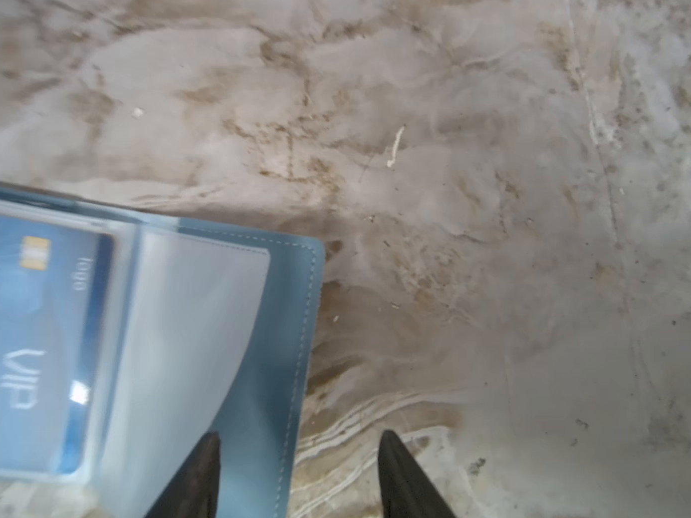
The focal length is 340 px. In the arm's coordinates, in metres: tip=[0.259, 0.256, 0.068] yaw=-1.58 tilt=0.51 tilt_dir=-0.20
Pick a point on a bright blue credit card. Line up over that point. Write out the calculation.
Bright blue credit card: at (18, 338)
Spot straight below the gripper: (294, 415)
Error right in the picture ≈ -0.101 m
Error up in the picture ≈ 0.023 m
Picture right, in the arm's axes = (cos(yaw), sin(yaw)) = (cos(-1.58), sin(-1.58)) = (-0.009, -1.000)
Picture up, in the arm's axes = (-sin(yaw), cos(yaw)) = (1.000, -0.009)
Move = error right * picture right + error up * picture up = -0.101 * (-0.009, -1.000) + 0.023 * (1.000, -0.009) = (0.024, 0.101) m
New position = tip + move = (0.259, 0.256) + (0.024, 0.101) = (0.283, 0.357) m
Length of the move = sqrt(0.024^2 + 0.101^2) = 0.104 m
Lined up already (within 0.02 m)? 0.104 >= 0.02, so no
